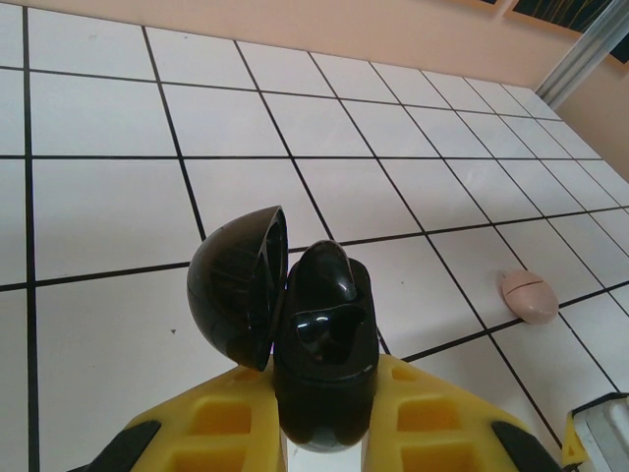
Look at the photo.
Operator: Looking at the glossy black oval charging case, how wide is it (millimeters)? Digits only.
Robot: 46
